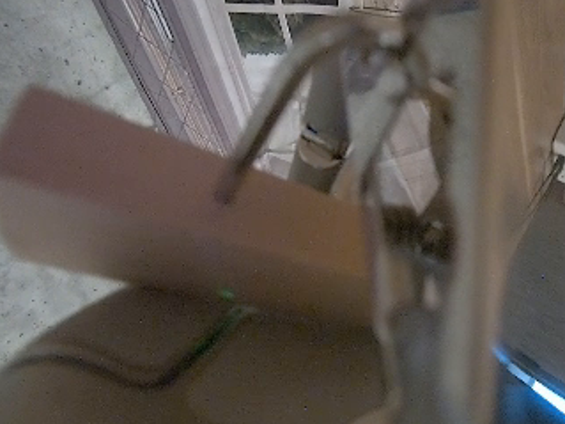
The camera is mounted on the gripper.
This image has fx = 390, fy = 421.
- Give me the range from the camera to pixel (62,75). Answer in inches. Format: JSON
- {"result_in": 30.8}
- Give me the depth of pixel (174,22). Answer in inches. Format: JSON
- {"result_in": 26.1}
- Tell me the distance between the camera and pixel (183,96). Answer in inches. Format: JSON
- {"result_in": 29.4}
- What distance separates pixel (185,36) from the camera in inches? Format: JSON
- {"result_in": 26.5}
